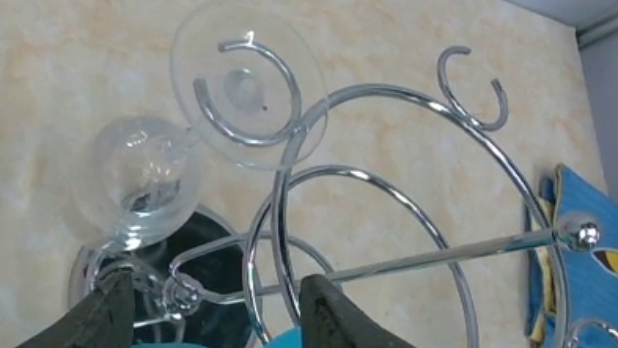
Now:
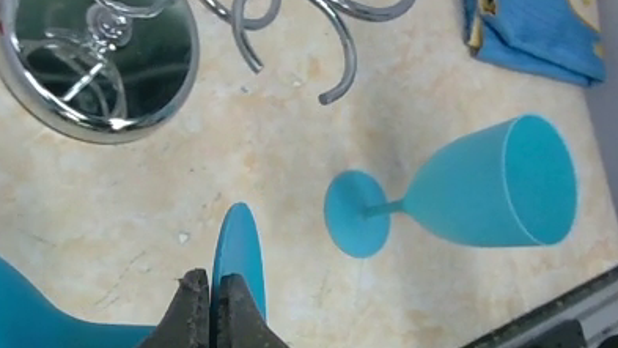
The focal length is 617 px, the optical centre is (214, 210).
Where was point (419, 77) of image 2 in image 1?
out of view
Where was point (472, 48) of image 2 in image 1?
[533, 342]
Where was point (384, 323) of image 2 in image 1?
out of view
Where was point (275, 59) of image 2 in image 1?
hidden
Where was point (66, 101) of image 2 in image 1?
out of view
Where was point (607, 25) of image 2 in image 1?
out of view
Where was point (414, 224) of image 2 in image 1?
out of view
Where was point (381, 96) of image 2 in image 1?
out of view
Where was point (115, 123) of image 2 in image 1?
out of view
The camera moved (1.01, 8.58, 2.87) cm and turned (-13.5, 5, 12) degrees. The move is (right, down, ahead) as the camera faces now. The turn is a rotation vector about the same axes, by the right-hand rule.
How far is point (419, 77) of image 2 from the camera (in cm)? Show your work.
In image 1: out of view, so can't triangulate
Depth by eye ≈ 59.2 cm
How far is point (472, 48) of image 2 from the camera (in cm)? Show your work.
In image 1: (533, 342)
Lens distortion: small
With the camera's turn undone = (533, 342) rotated by (13.5, -5, -12) degrees = (469, 133)
Shift in y = 133 - 48 = 85 px
Pixels from centre = 133 - 210 = -77 px
Depth = (focal length * move down - pixels from centre * move ahead) / shift = (617 * 8.58 - (-77) * 2.87) / 85 = (5293.86 - (-220.99)) / 85 = 5514.85 / 85 = 64.9 cm
